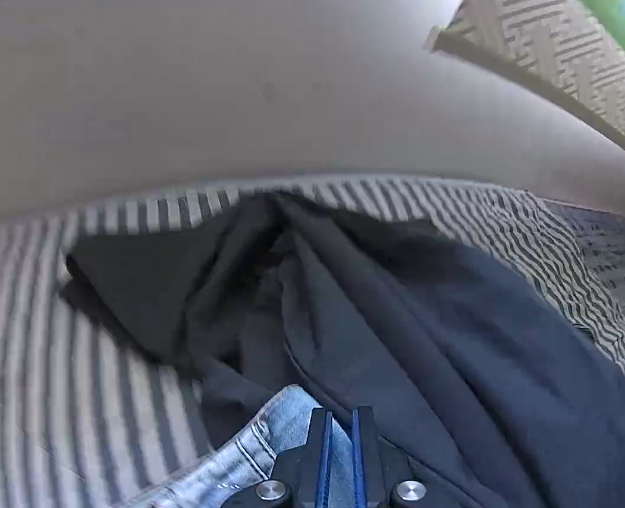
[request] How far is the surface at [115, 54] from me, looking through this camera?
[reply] About 24.9 centimetres.
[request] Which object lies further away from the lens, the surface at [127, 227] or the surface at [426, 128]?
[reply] The surface at [426, 128].
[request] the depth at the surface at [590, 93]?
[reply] About 42.0 centimetres.
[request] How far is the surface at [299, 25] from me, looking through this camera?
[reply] About 29.2 centimetres.
